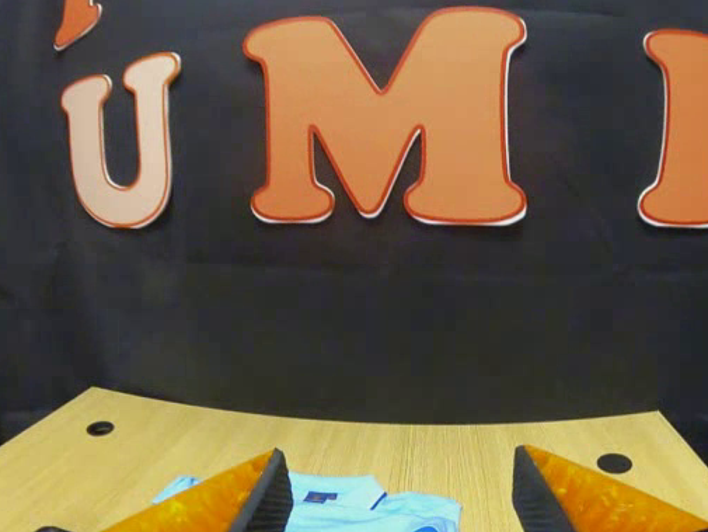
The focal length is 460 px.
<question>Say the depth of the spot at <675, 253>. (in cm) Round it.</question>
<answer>Roughly 49 cm.</answer>
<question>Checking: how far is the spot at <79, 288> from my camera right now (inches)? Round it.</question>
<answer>Roughly 27 in.</answer>
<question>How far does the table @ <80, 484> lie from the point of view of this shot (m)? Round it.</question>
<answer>Roughly 0.47 m.</answer>
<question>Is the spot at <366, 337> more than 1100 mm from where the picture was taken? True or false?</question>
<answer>False.</answer>
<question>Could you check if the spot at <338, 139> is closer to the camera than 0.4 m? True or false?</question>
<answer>False.</answer>
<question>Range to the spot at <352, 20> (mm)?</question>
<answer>Roughly 491 mm.</answer>
